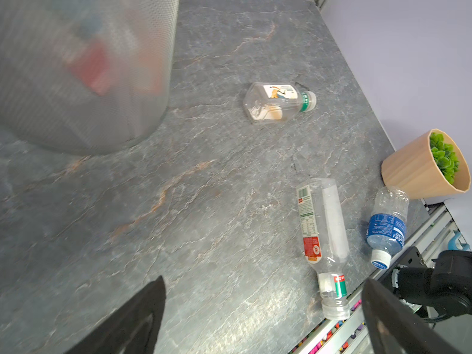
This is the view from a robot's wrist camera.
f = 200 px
Question: Which half of the photo could you skip when looking for the part of the grey bin seen at (68, 64), left or right?
Answer: right

Question: Which edge of the image, left or right, is the blue-labelled bottle seen at (387, 230) closer to than the gripper is?
Answer: right

Question: In a left-right flipped copy of this image, is the blue-labelled bottle seen at (387, 230) to the left or right of the gripper?
Answer: left

